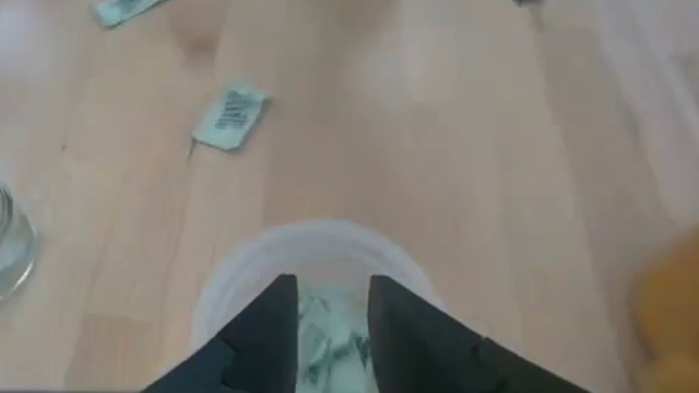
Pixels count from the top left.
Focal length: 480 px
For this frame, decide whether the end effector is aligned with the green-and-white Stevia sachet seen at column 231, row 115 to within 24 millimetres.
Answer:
nope
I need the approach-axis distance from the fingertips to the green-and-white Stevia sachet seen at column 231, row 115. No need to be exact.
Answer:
23 centimetres
